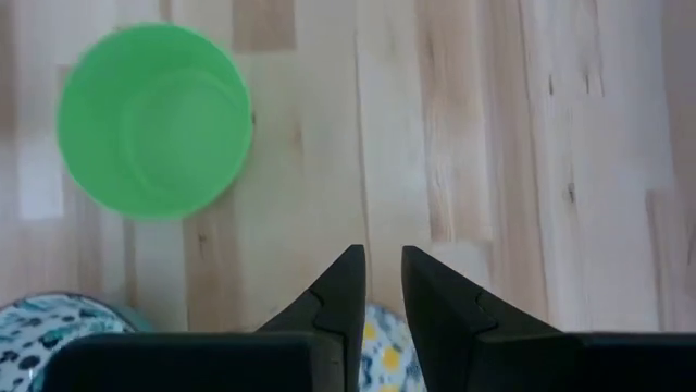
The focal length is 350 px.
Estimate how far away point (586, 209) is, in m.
0.247
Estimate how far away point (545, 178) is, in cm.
24.8
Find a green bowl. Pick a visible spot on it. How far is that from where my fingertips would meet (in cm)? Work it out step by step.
Where the fingertips would meet: pixel (383, 259), depth ~ 10.9 cm
Green bowl: pixel (156, 109), depth ~ 24.9 cm
Ahead = object depth - fingertip depth = 24.9 - 10.9 = 14.0 cm
Right of the fingertips ~ -14.8 cm
Down from the fingertips ~ -8.2 cm
Straight-line distance = sqrt(ahead**2 + right**2 + down**2) = sqrt(14.0**2 + (-14.8)**2 + (-8.2)**2) = 22.0 cm
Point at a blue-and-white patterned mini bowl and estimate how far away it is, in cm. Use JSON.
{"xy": [47, 319], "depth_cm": 20.4}
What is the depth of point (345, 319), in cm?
6.3
